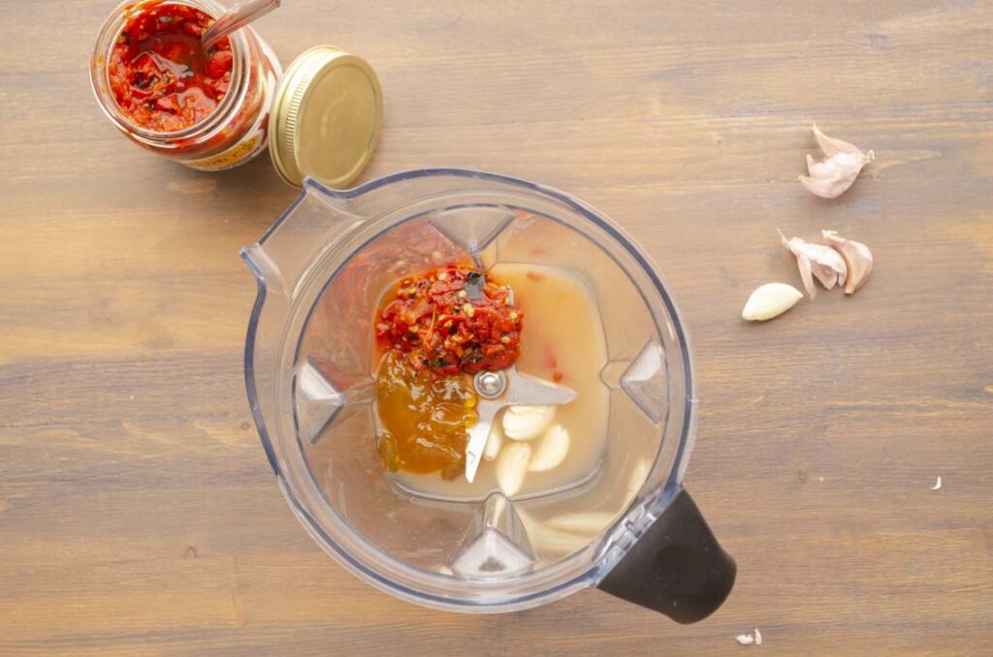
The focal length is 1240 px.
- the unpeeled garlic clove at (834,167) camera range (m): 0.599
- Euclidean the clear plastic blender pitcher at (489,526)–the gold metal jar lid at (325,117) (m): 0.206
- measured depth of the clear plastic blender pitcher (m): 0.567
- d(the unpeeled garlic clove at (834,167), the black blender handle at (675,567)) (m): 0.221
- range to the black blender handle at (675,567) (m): 0.499
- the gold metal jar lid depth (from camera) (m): 0.583
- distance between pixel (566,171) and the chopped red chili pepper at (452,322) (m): 0.101
